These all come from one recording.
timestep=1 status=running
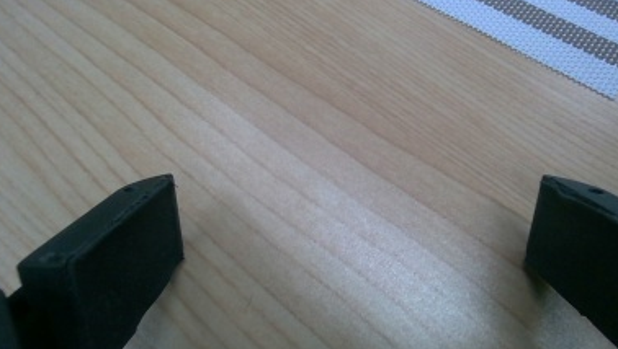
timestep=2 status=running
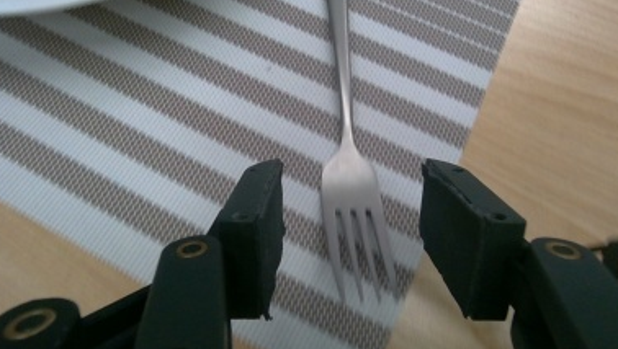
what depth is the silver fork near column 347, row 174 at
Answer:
14.6 cm
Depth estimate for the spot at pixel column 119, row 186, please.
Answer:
14.3 cm
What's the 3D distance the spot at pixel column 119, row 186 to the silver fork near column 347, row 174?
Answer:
9.0 cm
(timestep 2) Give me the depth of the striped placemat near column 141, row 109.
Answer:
15.3 cm
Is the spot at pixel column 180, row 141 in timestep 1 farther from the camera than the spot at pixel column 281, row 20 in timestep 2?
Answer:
no
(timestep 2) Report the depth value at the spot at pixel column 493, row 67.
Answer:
16.5 cm
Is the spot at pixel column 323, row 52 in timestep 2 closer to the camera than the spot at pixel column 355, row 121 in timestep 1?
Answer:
no
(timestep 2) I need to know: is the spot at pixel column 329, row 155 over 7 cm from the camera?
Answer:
yes
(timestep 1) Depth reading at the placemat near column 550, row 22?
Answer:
12.9 cm
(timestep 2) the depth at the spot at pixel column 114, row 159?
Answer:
14.6 cm
